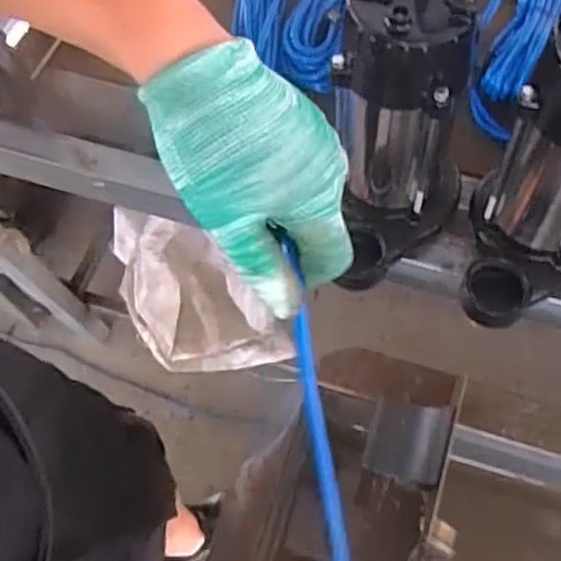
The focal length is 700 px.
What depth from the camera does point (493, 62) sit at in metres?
0.658

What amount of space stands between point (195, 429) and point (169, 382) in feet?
0.345

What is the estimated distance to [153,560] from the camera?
811 mm

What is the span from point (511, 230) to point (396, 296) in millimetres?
818

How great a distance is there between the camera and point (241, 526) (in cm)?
55.0

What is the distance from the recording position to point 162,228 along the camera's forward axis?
112.7 centimetres

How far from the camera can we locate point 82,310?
136.1 cm

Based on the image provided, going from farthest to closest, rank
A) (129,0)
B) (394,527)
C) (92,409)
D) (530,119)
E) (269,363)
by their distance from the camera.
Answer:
1. (269,363)
2. (92,409)
3. (394,527)
4. (530,119)
5. (129,0)

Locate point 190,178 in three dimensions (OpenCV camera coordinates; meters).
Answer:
(-0.043, -0.049, 0.336)

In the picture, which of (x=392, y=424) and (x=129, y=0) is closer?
(x=129, y=0)

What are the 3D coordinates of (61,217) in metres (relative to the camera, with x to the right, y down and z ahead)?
(-0.436, -0.127, 1.423)

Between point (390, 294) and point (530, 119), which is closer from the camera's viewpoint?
point (530, 119)

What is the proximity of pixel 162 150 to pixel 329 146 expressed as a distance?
8.3 centimetres

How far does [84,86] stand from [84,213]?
0.709 m

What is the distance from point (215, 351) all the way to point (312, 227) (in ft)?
3.100

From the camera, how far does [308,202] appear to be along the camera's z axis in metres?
0.335

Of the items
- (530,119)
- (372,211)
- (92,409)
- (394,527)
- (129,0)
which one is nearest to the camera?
(129,0)

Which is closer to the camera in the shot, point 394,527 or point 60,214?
point 394,527

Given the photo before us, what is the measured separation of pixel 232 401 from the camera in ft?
4.564

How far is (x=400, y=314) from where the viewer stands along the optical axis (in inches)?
55.47

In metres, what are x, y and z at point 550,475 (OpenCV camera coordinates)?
(0.229, 0.166, 0.581)

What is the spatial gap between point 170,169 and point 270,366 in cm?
94.9

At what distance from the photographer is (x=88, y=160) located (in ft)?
2.236
